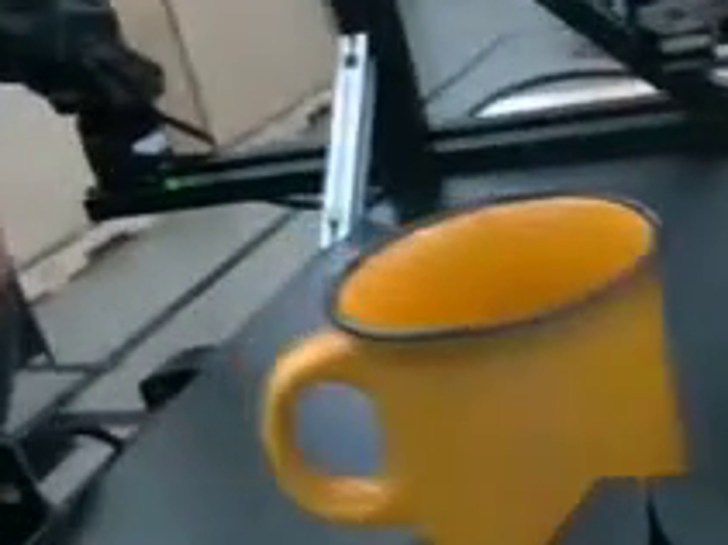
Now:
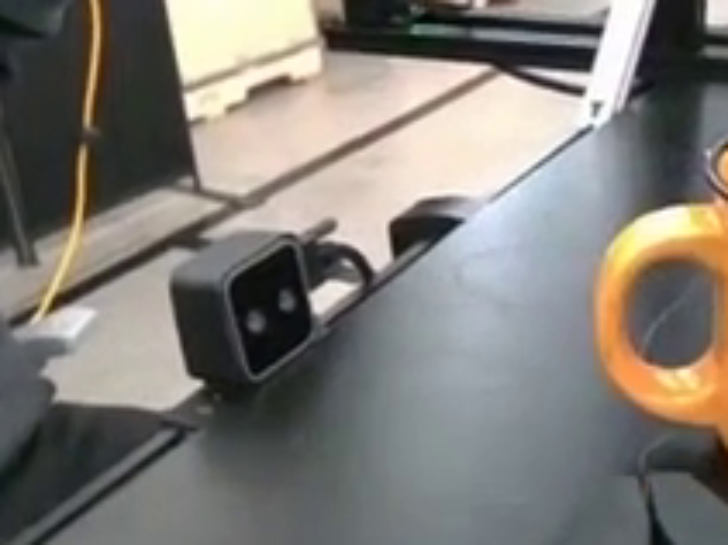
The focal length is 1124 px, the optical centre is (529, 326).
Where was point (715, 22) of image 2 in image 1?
[446, 116]
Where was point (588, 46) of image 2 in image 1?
[325, 168]
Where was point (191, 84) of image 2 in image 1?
[26, 262]
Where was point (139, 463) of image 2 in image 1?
out of view
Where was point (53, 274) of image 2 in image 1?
out of view
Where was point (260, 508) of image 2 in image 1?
out of view
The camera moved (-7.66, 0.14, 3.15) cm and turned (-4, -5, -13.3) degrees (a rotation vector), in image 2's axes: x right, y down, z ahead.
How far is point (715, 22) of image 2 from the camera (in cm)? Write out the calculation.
Same point in image 1: (446, 116)
Lens distortion: small
With the camera's turn undone = (446, 116) rotated by (4, 5, 13.3) degrees = (603, 32)
Parallax in x = 603 - 715 = -112 px
Pixels from centre = 603 - 529 = 74 px
Depth = (focal length * move right - pixels from centre * move ahead) / parallax = (1124 * (-7.66) - 74 * 3.15) / (-112) = (-8609.84 - 233.1) / (-112) = -8842.94 / (-112) = 79.0 cm
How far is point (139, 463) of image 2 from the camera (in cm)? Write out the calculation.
Same point in image 1: out of view, so can't triangulate
Depth by eye ~ 37.4 cm
